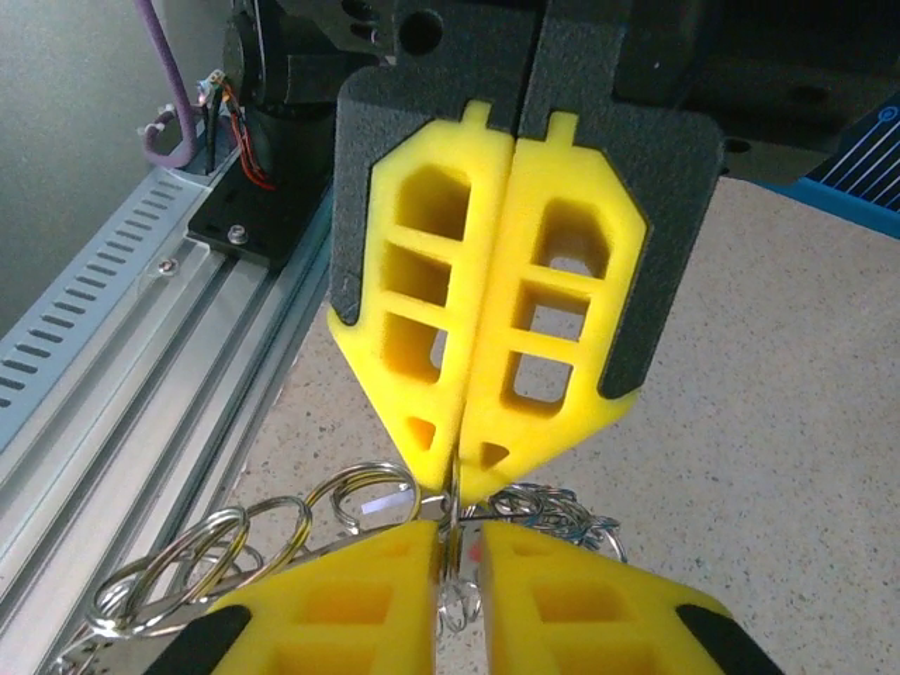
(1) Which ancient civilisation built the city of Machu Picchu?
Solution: Machu Picchu was built by the Inca.
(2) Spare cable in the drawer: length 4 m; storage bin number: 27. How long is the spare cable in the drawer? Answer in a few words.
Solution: 4 m
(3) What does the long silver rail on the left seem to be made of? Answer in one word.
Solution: Metal
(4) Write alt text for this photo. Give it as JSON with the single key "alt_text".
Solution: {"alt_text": "Two pairs of yellow gripper fingers meet over a speckled surface, with shiny rings nearby and a long rail on the left."}
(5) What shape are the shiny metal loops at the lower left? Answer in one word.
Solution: Round
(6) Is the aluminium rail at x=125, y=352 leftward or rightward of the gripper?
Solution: My answer: left.
